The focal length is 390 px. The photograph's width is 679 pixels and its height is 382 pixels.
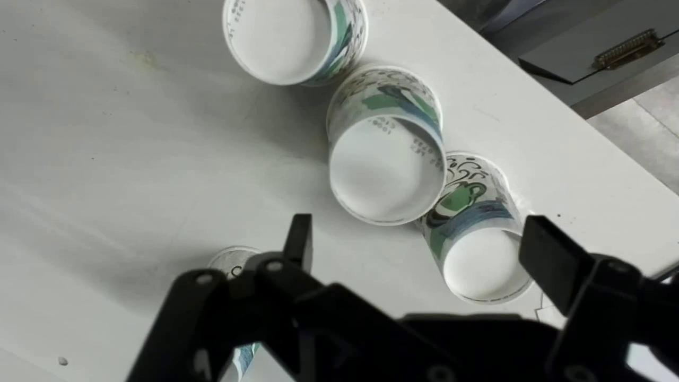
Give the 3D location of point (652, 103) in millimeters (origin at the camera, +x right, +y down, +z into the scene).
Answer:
(882, -256, 1109)

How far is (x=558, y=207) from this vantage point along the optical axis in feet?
1.137

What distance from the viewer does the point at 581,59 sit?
0.420 metres

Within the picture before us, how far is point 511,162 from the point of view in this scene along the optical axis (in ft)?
1.098

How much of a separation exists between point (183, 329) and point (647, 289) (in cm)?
12.8

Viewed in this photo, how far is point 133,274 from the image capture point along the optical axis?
0.411 meters

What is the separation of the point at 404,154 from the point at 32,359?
1.753 feet

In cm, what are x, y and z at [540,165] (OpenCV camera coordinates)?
(17.0, -2.3, 33.4)

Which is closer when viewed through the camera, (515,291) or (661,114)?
(515,291)

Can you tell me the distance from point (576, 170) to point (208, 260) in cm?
35.4

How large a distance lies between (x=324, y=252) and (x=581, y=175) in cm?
24.0

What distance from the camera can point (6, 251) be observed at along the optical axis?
16.30 inches

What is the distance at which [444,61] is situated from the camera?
308mm

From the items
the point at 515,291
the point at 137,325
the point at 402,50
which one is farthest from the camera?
the point at 137,325

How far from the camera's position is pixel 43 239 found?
0.404 meters

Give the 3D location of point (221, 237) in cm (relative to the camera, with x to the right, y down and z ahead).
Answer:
(-12.0, 4.5, 38.5)

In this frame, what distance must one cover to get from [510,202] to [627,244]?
0.165m

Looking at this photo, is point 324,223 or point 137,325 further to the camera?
point 137,325

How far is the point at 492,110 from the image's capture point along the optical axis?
1.049 feet

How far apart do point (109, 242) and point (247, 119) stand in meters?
0.203

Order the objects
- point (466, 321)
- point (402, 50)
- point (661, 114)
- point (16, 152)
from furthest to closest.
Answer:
point (661, 114), point (16, 152), point (402, 50), point (466, 321)

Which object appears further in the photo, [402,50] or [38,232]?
[38,232]

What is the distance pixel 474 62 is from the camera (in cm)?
30.7
